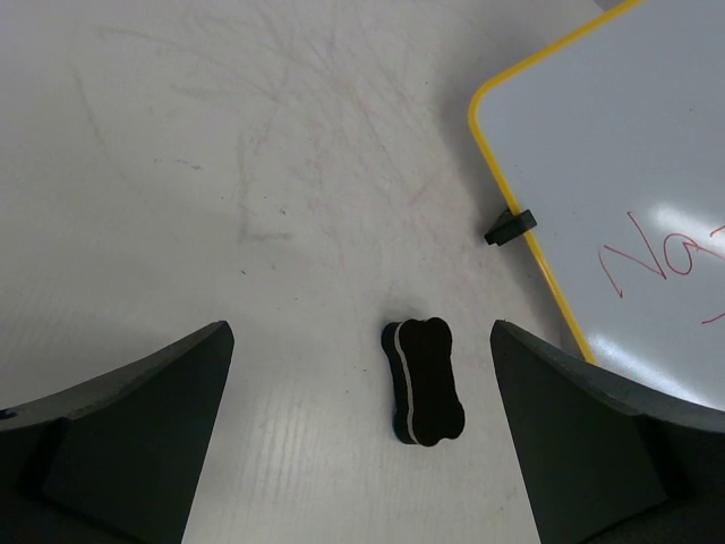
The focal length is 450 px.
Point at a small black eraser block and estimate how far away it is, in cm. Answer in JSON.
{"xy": [428, 416], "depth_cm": 25.0}
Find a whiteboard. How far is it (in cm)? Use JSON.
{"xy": [600, 133], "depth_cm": 30.2}
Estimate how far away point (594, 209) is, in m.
0.310
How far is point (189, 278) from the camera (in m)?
0.215
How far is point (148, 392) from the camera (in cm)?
9.4
